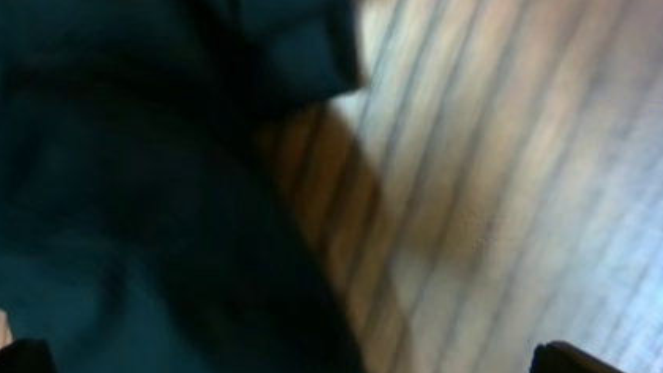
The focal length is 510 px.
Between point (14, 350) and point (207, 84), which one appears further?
point (207, 84)

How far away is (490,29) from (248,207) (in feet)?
0.247

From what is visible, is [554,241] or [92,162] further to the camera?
[554,241]

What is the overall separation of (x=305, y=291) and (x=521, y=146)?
7.0 centimetres

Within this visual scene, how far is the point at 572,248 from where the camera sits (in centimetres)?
13.8

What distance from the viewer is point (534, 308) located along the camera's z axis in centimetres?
14.4

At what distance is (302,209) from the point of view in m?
0.150

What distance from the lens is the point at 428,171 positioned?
0.460ft

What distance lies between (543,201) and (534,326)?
36mm

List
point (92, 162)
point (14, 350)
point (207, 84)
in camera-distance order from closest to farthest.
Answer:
1. point (14, 350)
2. point (92, 162)
3. point (207, 84)

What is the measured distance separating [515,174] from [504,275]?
0.028 meters

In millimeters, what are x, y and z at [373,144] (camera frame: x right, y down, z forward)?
(11, -11, 141)

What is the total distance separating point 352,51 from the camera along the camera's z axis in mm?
135

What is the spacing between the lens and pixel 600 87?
0.127 metres

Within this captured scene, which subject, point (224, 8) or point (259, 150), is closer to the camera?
point (224, 8)

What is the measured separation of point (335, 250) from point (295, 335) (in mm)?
27

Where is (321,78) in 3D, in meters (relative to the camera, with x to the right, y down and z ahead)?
(-0.003, -0.028, 0.130)

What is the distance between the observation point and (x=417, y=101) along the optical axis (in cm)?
13.6

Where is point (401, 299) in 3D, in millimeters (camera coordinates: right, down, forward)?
(20, 33, 151)

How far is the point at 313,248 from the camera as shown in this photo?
0.153 metres

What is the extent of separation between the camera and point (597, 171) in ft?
0.433

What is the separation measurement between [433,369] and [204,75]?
107 millimetres

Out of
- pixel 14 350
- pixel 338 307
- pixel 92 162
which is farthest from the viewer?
pixel 338 307
